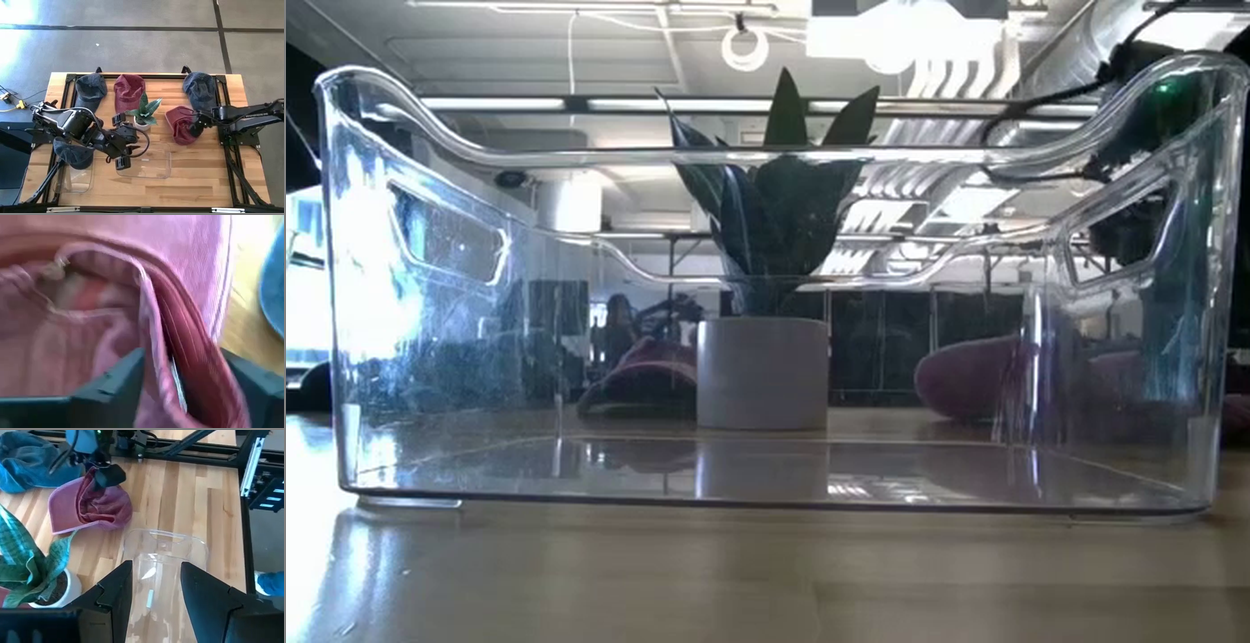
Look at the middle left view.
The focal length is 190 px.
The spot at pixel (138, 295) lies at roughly 13 cm from the camera.
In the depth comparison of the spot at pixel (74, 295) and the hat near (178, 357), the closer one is the hat near (178, 357).
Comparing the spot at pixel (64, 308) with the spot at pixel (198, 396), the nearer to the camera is the spot at pixel (198, 396).
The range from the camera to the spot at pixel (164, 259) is 13 cm.
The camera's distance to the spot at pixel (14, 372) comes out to 14 cm.
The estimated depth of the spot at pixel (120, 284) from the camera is 14 cm.
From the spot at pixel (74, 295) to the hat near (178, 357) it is 9 cm.
